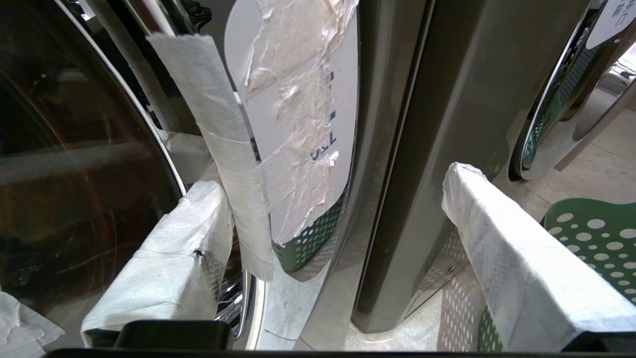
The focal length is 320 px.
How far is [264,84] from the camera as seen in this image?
0.279 feet

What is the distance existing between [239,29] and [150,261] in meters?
0.056

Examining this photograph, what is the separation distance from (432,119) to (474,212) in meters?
0.127

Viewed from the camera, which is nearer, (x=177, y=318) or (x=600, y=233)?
(x=177, y=318)

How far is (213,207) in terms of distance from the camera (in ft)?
0.291

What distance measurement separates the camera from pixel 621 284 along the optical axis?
0.492 m

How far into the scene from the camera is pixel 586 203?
422mm

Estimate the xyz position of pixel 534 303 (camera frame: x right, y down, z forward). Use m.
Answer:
(0.046, 0.026, 0.069)

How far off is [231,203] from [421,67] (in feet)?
0.458

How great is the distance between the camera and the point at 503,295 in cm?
8.1

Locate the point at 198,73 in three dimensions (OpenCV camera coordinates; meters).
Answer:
(-0.027, -0.024, 0.073)

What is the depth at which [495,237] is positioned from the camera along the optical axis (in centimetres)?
8.4

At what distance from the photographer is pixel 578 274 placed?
68 mm

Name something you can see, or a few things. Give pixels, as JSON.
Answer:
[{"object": "taped white label", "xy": [298, 124]}]

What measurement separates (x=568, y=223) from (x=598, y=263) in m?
0.098

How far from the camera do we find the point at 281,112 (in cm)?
9.5

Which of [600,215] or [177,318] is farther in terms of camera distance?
[600,215]

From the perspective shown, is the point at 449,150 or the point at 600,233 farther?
the point at 600,233
